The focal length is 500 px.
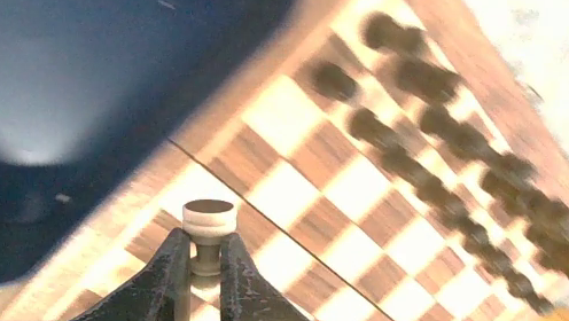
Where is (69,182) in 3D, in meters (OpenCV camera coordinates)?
(-0.108, 0.011, 0.238)

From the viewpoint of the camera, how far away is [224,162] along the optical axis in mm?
240

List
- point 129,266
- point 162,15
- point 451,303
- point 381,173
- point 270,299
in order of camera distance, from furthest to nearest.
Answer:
1. point 451,303
2. point 381,173
3. point 129,266
4. point 162,15
5. point 270,299

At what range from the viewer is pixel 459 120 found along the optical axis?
10.86 inches

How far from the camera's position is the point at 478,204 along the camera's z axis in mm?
308

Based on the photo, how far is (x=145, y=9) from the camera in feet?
0.729

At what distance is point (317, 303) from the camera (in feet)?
0.975

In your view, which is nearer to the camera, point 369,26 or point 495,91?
point 369,26

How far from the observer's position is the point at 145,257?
24.7 cm

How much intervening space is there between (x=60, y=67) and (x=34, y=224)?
8.1cm

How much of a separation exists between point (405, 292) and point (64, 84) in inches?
9.20

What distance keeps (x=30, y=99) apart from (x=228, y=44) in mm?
96

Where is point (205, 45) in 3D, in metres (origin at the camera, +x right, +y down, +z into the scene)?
(-0.038, -0.055, 0.236)

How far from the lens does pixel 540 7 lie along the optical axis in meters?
0.298

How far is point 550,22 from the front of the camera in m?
0.304

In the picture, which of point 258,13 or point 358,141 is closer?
point 258,13

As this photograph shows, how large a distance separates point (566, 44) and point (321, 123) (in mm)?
169

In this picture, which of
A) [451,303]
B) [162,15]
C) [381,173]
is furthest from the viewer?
[451,303]

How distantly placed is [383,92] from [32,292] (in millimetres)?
203

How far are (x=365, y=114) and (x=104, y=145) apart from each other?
0.427ft

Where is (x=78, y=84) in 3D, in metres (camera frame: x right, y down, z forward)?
(-0.097, -0.036, 0.224)

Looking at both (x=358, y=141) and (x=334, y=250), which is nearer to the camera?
(x=358, y=141)

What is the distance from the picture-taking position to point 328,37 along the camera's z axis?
0.233 metres
